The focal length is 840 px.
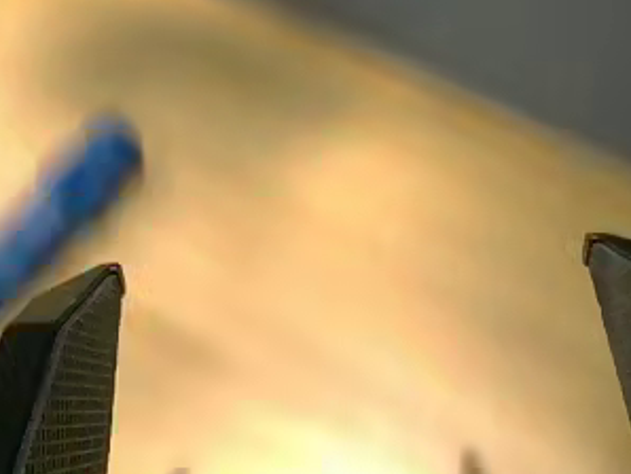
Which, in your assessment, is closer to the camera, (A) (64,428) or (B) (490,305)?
(A) (64,428)

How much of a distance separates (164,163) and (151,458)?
0.322 feet

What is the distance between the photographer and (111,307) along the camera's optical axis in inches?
4.89

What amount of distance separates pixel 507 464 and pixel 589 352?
0.144 ft

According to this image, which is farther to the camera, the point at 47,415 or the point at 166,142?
the point at 166,142

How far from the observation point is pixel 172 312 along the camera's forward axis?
10.19 inches

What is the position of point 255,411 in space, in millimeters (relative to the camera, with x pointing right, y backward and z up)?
(-18, -245, -51)

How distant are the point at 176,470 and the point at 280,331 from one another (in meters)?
0.051

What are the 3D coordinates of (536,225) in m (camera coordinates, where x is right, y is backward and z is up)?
(0.072, -0.273, 0.004)

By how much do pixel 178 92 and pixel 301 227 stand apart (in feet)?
0.226

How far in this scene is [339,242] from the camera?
271 mm

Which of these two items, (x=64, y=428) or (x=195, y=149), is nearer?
(x=64, y=428)

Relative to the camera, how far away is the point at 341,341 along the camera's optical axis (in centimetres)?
25.6

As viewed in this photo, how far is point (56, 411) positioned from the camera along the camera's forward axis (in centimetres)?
9.5

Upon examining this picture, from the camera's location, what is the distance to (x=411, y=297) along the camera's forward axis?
0.862ft

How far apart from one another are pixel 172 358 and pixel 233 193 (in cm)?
5.9

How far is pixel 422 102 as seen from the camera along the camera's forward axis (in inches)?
11.52

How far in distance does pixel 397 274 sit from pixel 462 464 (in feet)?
0.203

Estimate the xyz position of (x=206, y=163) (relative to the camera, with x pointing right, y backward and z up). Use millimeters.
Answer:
(-37, -282, 25)

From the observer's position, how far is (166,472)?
23.7 centimetres

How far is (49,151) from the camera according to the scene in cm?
28.2
